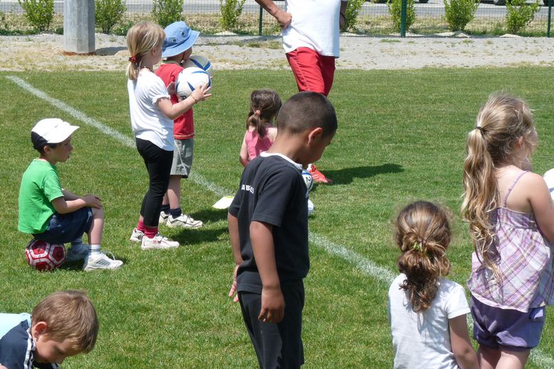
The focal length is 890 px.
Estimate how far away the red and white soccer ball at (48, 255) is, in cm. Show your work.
Edges: (24, 255), (65, 255)
Real size ≈ 26.0 cm
Size in the image = 65 − 24 = 41 px
Distance = focal length × real size / size in the image = 890 × 26.0 / 41 = 564.4 cm
